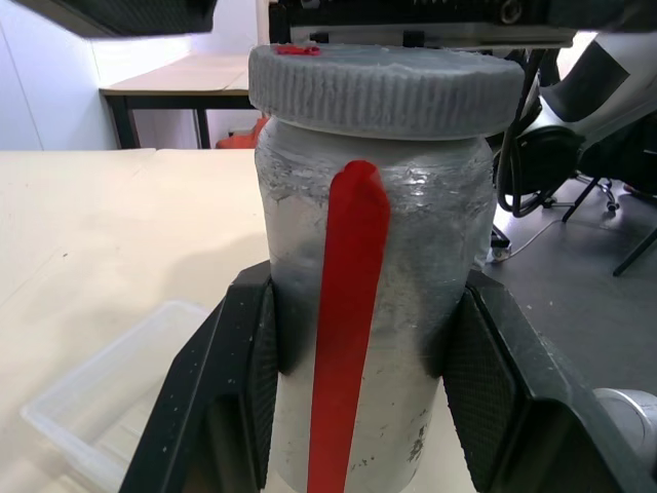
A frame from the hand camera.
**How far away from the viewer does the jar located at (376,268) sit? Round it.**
Around 0.07 metres.

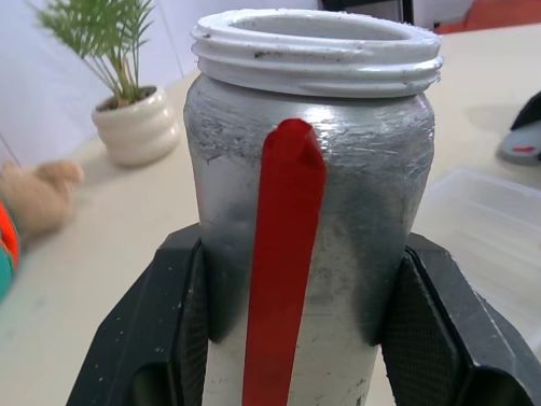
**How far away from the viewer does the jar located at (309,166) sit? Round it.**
Around 0.06 metres.

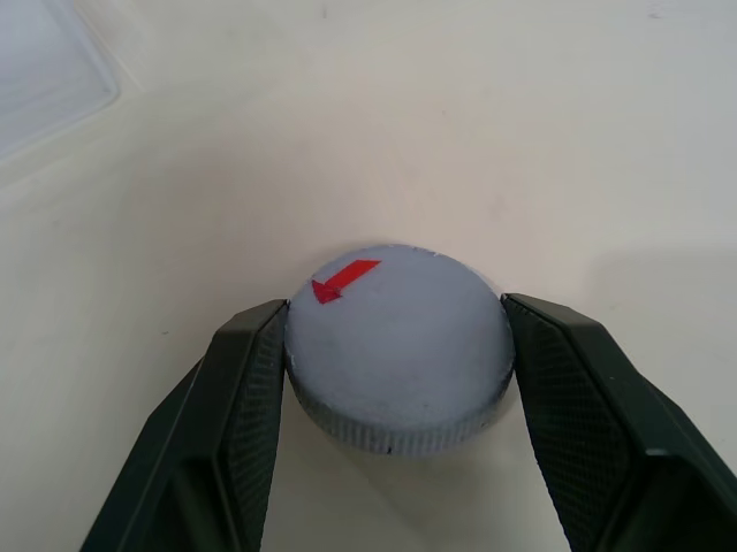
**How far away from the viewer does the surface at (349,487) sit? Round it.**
Around 0.09 metres.

